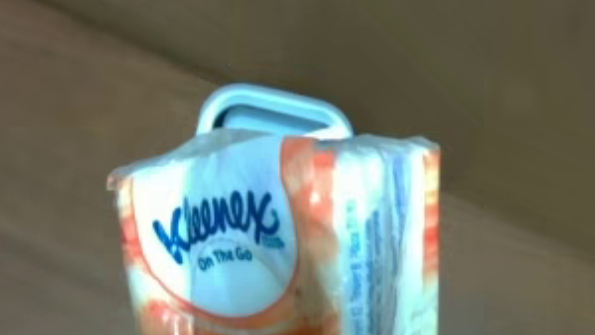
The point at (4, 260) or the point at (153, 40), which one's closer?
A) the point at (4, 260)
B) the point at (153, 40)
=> A
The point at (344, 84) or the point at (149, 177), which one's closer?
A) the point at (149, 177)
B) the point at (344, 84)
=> A
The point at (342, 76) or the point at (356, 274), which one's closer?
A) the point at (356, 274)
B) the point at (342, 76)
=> A
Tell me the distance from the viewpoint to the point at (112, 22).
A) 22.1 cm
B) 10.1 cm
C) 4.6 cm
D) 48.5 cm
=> D
